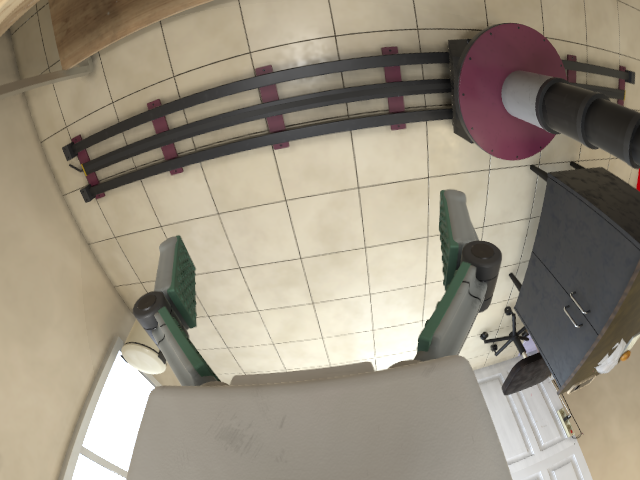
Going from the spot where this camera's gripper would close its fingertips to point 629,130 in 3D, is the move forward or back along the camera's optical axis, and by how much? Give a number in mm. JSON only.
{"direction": "forward", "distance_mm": 188}

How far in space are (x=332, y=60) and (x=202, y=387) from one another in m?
1.097

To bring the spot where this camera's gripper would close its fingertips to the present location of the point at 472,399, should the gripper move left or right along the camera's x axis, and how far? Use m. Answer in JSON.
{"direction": "right", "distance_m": 0.035}

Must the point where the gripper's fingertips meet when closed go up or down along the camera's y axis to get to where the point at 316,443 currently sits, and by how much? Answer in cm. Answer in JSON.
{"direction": "down", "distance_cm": 4.2}

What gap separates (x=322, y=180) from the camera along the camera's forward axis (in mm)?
1191

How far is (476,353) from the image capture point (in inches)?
77.21

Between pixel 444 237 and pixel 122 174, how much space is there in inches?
53.57

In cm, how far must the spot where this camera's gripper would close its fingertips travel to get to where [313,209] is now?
111.0

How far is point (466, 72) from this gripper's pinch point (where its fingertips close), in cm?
86.8

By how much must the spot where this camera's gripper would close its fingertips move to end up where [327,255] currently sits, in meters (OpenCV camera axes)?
(0.040, 0.076, 1.237)

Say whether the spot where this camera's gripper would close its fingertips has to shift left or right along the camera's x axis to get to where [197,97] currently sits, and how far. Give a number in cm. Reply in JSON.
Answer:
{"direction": "left", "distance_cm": 43.0}

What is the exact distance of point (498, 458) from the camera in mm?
37

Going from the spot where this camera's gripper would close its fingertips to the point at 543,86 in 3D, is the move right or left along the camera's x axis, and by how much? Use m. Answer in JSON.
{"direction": "right", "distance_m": 0.588}

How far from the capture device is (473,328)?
1780 millimetres

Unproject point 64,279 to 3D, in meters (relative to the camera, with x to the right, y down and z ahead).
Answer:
(-1.225, 0.189, 1.095)

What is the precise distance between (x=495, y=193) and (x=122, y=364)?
2.138 meters

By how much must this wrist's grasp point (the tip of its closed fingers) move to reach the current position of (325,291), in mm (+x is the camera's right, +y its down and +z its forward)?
(33, 264, 1361)

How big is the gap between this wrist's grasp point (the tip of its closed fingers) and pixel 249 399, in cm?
10.9

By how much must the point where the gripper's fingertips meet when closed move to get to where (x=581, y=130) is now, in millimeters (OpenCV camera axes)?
(603, -245, 326)

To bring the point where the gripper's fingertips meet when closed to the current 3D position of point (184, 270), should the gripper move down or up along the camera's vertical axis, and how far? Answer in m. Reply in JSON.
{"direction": "down", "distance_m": 0.020}
